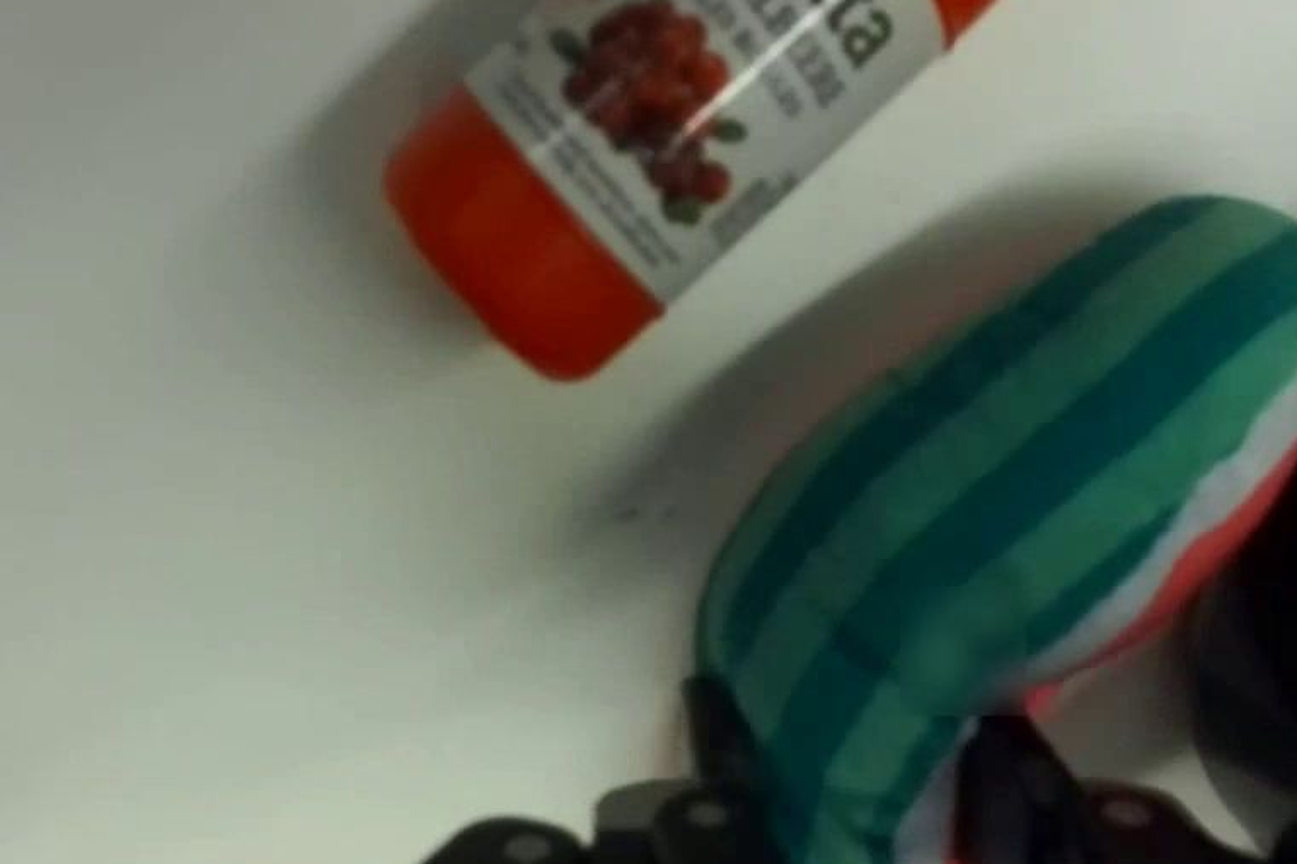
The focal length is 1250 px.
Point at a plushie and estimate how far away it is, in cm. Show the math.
Position in the image: (1004, 512)
Endpoints: (824, 423), (1134, 638)
Size in the image = √((1134 - 824)² + (638 - 423)²) = 377 px
Physical size ≈ 4.5 cm
Depth = focal length · physical size / size in the image = 1250 · 4.5 / 377 = 14.9 cm
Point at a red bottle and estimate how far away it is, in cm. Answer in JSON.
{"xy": [641, 120], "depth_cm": 11.7}
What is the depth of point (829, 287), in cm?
16.0
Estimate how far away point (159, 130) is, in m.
0.140
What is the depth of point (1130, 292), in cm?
14.2
